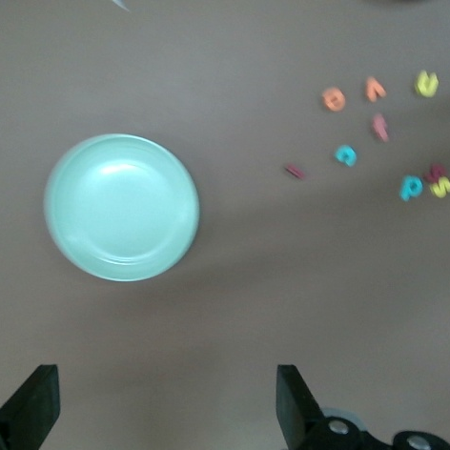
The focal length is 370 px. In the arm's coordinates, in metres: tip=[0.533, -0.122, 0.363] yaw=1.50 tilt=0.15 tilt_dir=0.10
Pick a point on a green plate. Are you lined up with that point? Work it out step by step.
Green plate: at (122, 202)
Where the gripper would land: (177, 217)
Gap right in the image ≈ -0.076 m
Gap up in the image ≈ 0.022 m
Image right, in the arm's axes = (cos(yaw), sin(yaw)) = (cos(1.50), sin(1.50)) = (0.071, 0.997)
Image up, in the arm's axes = (-sin(yaw), cos(yaw)) = (-0.997, 0.071)
Move = gap right × image right + gap up × image up = -0.076 × (0.071, 0.997) + 0.022 × (-0.997, 0.071) = (-0.027, -0.074) m
Goal = tip + move = (0.533, -0.122) + (-0.027, -0.074) = (0.506, -0.196) m
Length of the move = √((-0.027)² + (-0.074)²) = 0.079 m
Lined up (within 0.02 m)? 0.079 ≥ 0.02, so no
